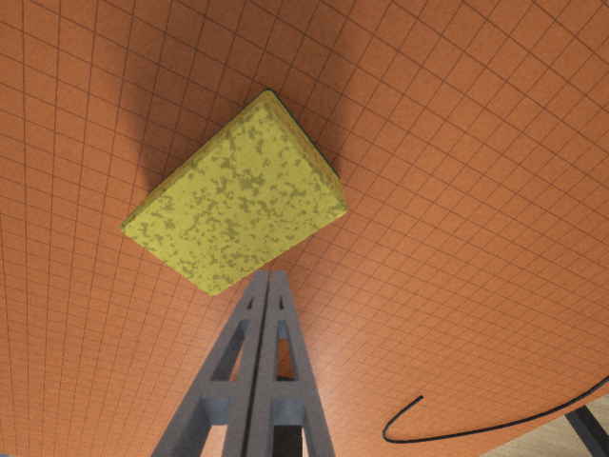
farther from camera (the sponge at (240, 198) vs the spot at (569, 339)) ... the spot at (569, 339)
range to the spot at (101, 114) ... 15.6 centimetres
the spot at (573, 347) depth value ... 28.3 centimetres
the spot at (108, 410) distance to camera ... 33.4 centimetres
the spot at (212, 48) camera depth ... 14.0 centimetres
the spot at (572, 296) depth from viewpoint ... 24.3 centimetres
camera-to-spot at (90, 427) distance ... 35.5 centimetres
true distance the sponge at (240, 198) to the spot at (101, 114) ... 8.9 centimetres
